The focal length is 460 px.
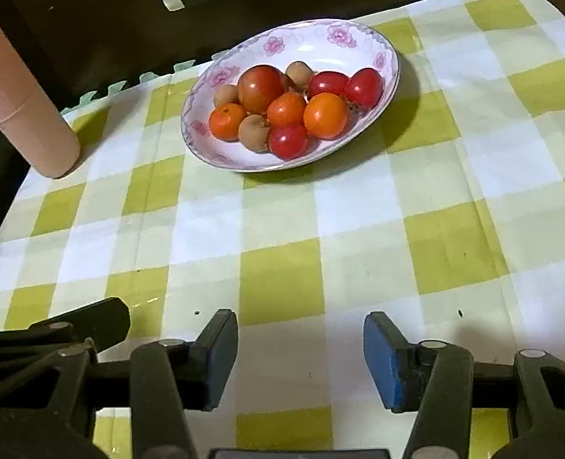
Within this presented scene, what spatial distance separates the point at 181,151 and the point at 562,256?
0.314m

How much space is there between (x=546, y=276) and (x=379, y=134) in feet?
0.536

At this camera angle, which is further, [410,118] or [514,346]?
[410,118]

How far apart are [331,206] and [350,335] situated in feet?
0.312

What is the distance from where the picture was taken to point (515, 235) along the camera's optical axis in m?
0.253

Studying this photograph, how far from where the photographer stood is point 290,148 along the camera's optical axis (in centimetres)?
32.4

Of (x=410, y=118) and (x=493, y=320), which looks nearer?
(x=493, y=320)

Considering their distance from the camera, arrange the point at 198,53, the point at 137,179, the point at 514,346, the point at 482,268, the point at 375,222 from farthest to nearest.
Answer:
the point at 198,53 > the point at 137,179 > the point at 375,222 > the point at 482,268 > the point at 514,346

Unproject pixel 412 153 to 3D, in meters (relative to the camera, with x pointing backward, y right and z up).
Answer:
(-0.314, 0.092, 0.054)

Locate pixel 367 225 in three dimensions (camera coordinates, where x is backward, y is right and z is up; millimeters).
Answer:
(-295, 55, 2)

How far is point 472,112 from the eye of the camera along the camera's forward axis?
0.315 metres

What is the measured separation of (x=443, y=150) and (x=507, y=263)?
9.8 cm

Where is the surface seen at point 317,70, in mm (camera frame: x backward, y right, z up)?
(-393, 31, 142)

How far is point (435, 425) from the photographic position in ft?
0.218

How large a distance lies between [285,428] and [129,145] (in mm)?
310

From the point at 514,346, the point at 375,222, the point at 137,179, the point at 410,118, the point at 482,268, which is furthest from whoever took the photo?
the point at 137,179

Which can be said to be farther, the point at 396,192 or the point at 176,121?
the point at 176,121

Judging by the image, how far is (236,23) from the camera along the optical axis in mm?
444

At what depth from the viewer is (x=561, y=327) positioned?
21.3 cm

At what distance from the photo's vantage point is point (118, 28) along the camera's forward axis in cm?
44.9

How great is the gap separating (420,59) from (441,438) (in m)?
0.362

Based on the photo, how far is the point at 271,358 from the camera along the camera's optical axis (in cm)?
26.4

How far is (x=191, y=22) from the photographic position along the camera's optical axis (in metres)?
0.444
